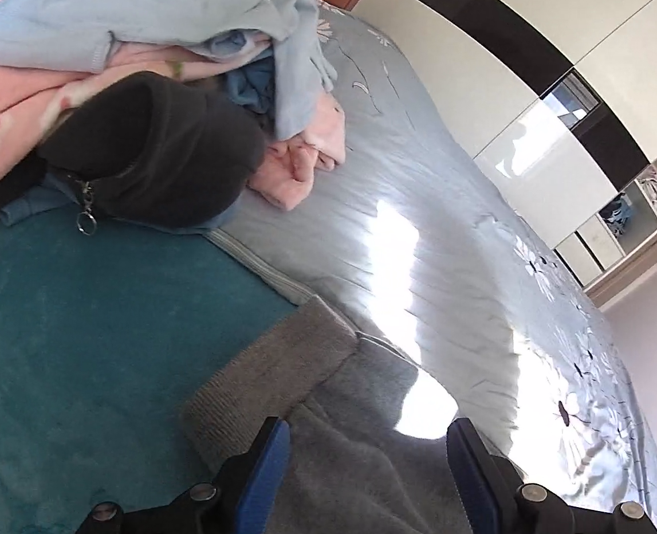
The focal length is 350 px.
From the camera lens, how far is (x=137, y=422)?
164 millimetres

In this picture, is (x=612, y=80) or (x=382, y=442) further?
(x=612, y=80)

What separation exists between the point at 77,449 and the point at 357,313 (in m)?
0.239

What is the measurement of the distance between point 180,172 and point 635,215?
8.219ft

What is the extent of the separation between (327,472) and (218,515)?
0.126 m

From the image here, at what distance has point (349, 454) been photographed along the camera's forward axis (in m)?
0.182

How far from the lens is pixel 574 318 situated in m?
0.889

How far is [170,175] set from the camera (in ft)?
0.702

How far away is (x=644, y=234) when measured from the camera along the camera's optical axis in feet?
4.901

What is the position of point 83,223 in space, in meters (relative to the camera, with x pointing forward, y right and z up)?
(0.210, -0.176, 0.040)

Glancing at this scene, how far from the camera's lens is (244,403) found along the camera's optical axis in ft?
0.519

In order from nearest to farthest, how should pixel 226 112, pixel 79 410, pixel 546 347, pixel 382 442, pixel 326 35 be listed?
pixel 79 410 → pixel 382 442 → pixel 226 112 → pixel 546 347 → pixel 326 35

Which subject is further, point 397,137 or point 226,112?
point 397,137

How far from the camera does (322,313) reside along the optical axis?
0.206 meters

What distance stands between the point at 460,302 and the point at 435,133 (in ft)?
3.187

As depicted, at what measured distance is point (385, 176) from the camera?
2.049 feet

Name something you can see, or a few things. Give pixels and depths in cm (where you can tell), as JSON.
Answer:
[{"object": "grey knit garment", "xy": [358, 477], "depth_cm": 17.8}, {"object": "teal blanket", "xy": [43, 375]}, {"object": "pale blue floral quilt", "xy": [472, 247], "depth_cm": 64.5}]

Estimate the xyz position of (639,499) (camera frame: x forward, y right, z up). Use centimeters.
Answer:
(40.9, 67.4, -46.8)
